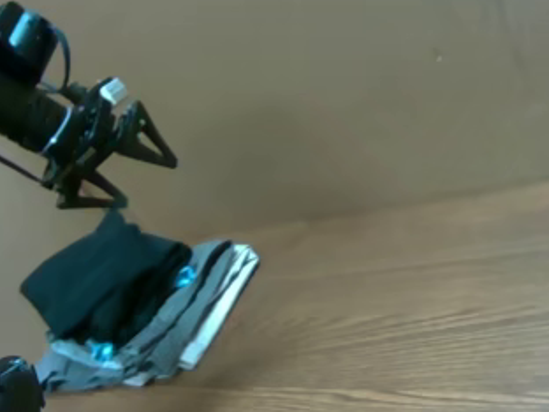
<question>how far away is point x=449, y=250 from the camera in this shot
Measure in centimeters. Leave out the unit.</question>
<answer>80.5</answer>
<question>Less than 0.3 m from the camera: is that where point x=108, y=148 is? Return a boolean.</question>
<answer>False</answer>
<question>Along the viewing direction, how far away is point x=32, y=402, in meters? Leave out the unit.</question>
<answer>0.097</answer>
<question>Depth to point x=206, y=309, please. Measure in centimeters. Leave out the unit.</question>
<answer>92.2</answer>
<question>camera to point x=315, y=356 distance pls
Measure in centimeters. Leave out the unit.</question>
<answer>76.1</answer>
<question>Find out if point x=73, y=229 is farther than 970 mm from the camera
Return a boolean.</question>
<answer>True</answer>
